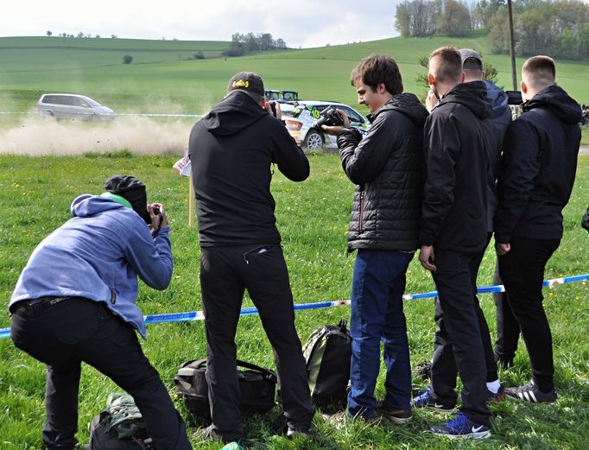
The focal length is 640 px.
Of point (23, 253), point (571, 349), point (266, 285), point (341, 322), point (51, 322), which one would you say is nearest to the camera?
point (51, 322)

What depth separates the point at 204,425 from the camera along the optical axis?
4090 millimetres

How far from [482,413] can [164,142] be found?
720 inches

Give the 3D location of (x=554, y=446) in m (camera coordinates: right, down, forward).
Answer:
(1.58, 1.35, 3.88)

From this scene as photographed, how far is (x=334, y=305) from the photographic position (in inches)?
210

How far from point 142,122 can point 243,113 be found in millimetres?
24053

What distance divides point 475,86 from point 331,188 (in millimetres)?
8619

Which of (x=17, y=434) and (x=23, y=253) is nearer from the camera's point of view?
(x=17, y=434)

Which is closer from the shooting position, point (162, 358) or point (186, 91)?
point (162, 358)

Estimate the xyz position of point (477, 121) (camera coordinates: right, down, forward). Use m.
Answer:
(1.09, -0.62, 3.83)

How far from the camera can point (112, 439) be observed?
345cm

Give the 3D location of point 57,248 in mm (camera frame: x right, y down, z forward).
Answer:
(-1155, 114, 3117)

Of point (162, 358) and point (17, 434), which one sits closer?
point (17, 434)

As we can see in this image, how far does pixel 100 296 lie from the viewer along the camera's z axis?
311 centimetres

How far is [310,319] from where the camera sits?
595 centimetres

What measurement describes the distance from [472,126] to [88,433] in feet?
9.61

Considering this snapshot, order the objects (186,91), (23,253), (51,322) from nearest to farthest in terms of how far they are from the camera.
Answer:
(51,322) → (23,253) → (186,91)

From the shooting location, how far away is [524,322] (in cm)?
450

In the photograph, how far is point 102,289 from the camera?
10.3 ft

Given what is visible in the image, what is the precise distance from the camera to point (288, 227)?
9062mm

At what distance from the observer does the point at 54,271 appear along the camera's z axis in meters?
3.06

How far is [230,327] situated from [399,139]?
150cm

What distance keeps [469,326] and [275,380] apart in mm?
1292
